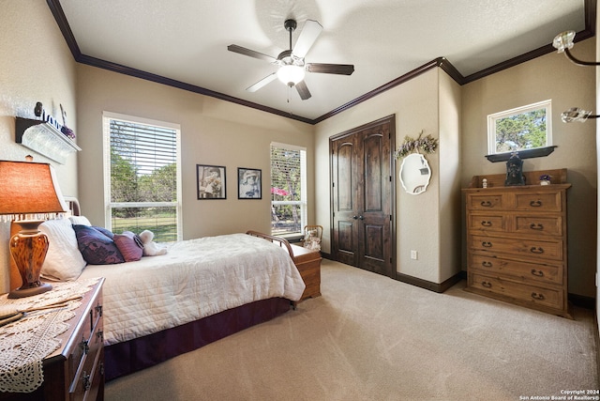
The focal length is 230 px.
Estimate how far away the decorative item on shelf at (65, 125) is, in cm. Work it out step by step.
Endpoints: (59, 103), (73, 139)
Physical span ≈ 34.1 cm
Span in the image = √((73 − 59)² + (139 − 103)²) = 39 px
Depth = focal length × physical span / span in the image = 230 × 34.1 / 39 = 201.1 cm
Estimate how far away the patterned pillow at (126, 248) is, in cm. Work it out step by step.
Endpoints: (123, 232), (137, 260)
Physical span ≈ 27.2 cm
Span in the image = √((137 − 123)² + (260 − 232)²) = 31 px
Depth = focal length × physical span / span in the image = 230 × 27.2 / 31 = 201.8 cm
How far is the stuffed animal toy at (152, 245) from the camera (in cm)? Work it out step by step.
Endpoints: (139, 234), (166, 253)
Physical span ≈ 31.7 cm
Span in the image = √((166 − 139)² + (253 − 234)²) = 33 px
Depth = focal length × physical span / span in the image = 230 × 31.7 / 33 = 220.9 cm
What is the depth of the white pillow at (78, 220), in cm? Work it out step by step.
Endpoints: (68, 219), (89, 221)
Physical span ≈ 18.4 cm
Span in the image = √((89 − 68)² + (221 − 219)²) = 21 px
Depth = focal length × physical span / span in the image = 230 × 18.4 / 21 = 201.5 cm
